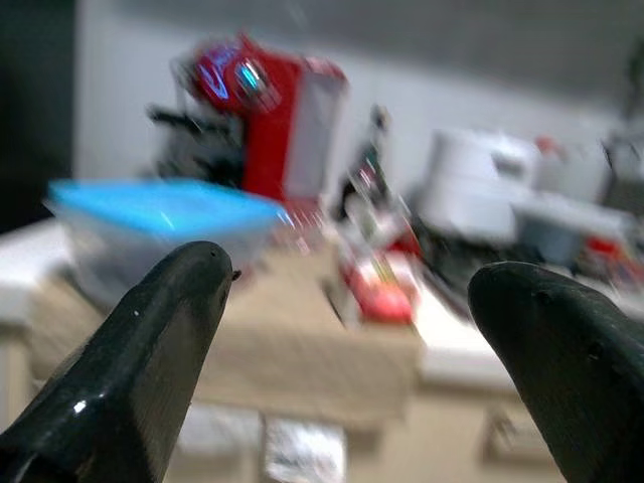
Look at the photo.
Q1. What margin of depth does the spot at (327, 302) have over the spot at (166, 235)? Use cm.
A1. 13.6 cm.

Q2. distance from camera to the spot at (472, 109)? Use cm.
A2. Roughly 87.2 cm.

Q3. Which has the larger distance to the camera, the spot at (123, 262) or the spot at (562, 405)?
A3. the spot at (123, 262)

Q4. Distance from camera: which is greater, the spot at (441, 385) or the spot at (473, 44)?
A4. The spot at (473, 44) is the farther one.

